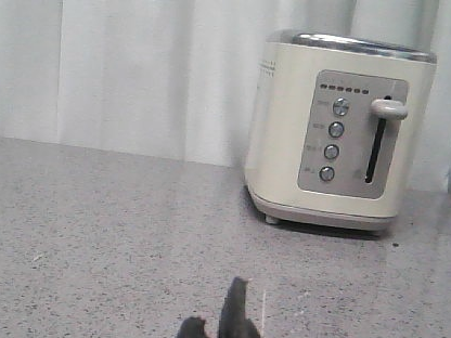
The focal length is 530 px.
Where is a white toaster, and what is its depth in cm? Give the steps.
Pixel: (342, 102)
Endpoints: (324, 224), (352, 38)
Apparent size = √((352 − 324)² + (224 − 38)²) = 188 px
Real size ≈ 16.6 cm
Depth = focal length × real size / apparent size = 530 × 16.6 / 188 = 46.8 cm
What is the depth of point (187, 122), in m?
0.747
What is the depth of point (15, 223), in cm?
45.2
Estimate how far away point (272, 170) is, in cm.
51.0
